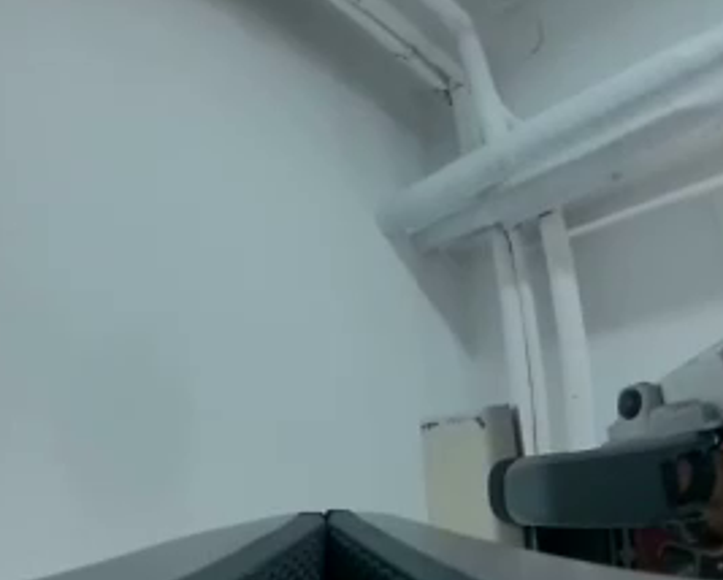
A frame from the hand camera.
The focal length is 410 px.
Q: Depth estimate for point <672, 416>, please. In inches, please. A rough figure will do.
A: It's 7 inches away.
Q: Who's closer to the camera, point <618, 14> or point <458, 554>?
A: I'd say point <458, 554>.
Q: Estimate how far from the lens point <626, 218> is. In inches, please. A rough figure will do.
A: It's roughly 55 inches from the lens.
